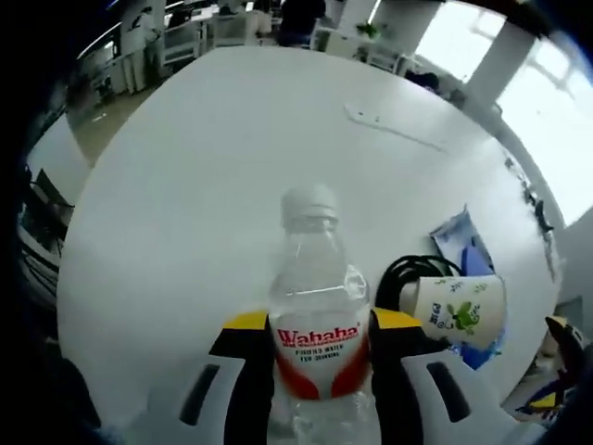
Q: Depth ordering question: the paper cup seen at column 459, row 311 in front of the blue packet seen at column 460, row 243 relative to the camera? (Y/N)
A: Y.
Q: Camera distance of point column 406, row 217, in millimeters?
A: The camera is 228 mm from point column 406, row 217.
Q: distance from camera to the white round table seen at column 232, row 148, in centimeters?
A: 21.6 cm or so.
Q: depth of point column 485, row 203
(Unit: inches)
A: It's about 12.6 in away.
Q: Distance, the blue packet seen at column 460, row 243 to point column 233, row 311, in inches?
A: Close to 11.4 in.
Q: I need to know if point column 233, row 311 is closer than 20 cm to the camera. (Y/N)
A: Y.
